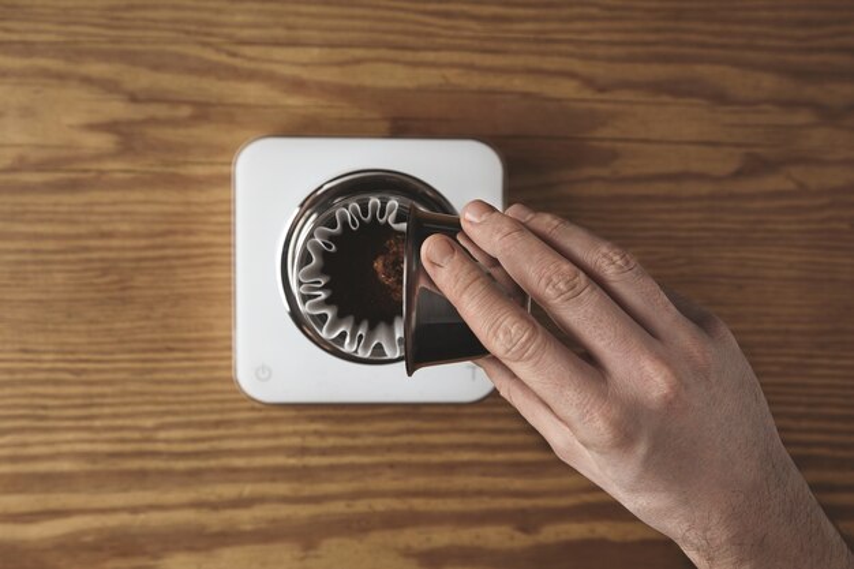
[request] What distance separates the stainless steel cup at pixel (431,306) from the scale platform at pixel (261,254)?
[reply] 16.1 centimeters
[request] Give me the width of the scale platform at pixel (261,254), please.
[reply] 15.4 centimeters
[request] check: width of the stainless steel cup at pixel (431,306) < 10 centimeters? Return a boolean.
[reply] True
[request] Depth-wise, the scale platform at pixel (261,254) or the stainless steel cup at pixel (431,306): which comes first?
[reply] The stainless steel cup
